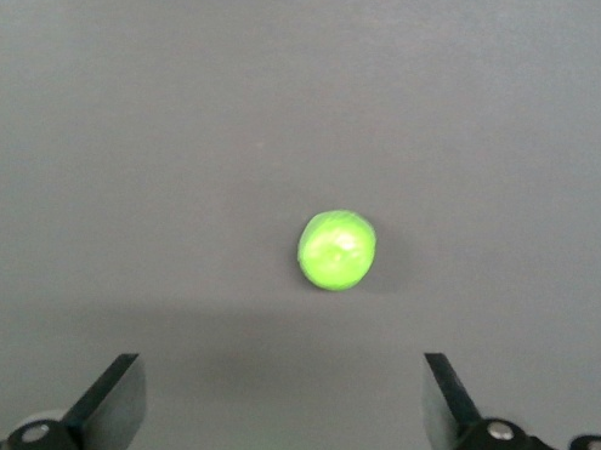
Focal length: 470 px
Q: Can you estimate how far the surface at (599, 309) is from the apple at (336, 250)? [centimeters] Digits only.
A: 29
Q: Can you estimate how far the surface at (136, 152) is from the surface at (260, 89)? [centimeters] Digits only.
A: 14
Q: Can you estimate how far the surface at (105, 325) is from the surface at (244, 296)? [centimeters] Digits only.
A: 16
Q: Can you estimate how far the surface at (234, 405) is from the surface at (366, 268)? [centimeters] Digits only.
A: 22
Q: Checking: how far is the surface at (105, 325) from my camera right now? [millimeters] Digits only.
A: 510
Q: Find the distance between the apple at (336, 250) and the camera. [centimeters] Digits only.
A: 41
